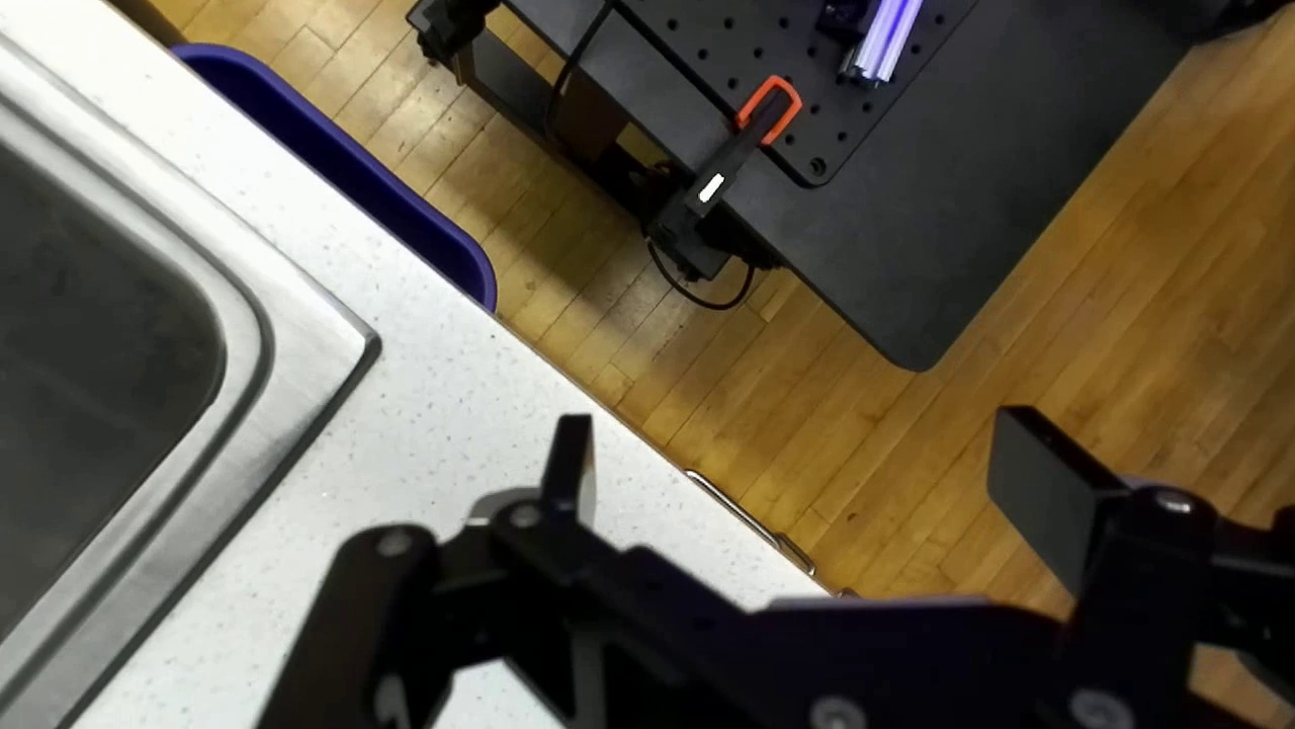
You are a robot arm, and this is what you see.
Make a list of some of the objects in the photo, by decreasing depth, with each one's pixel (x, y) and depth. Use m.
- blue plastic bin: [245, 81], 0.673 m
- black orange clamp: [768, 112], 0.455 m
- stainless steel sink: [163, 365], 0.368 m

